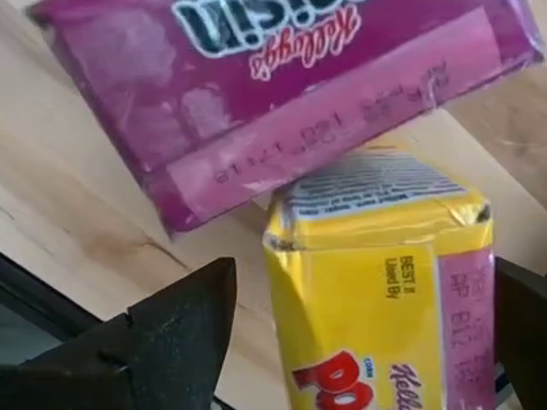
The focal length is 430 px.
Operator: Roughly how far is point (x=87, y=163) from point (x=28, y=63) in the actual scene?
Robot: Roughly 4.6 cm
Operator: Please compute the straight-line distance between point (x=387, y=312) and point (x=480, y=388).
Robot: Roughly 2.7 cm
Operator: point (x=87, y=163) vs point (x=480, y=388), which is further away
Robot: Point (x=87, y=163)
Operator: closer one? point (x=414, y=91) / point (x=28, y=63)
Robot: Point (x=414, y=91)
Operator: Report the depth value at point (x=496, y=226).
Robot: Roughly 19.5 cm
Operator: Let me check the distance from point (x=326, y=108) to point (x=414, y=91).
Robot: Roughly 1.4 cm
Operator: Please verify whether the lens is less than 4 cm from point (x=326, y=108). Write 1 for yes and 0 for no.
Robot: 0
